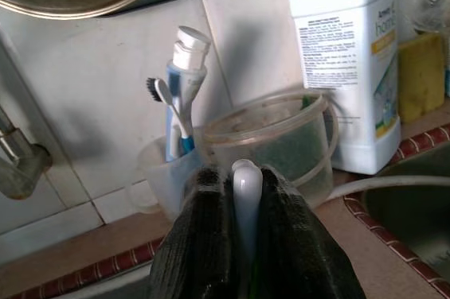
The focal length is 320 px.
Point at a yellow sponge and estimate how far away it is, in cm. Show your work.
Pixel: (420, 55)
Edge pixels: (421, 35), (421, 115)
Size in pixels = 115 − 35 = 80 px
Physical size ≈ 9.4 cm
Depth = focal length × physical size ÷ size in pixels = 320 × 9.4 ÷ 80 = 37.6 cm
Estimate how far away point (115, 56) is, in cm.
31.8
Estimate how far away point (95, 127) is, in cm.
34.0
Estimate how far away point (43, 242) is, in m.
0.374
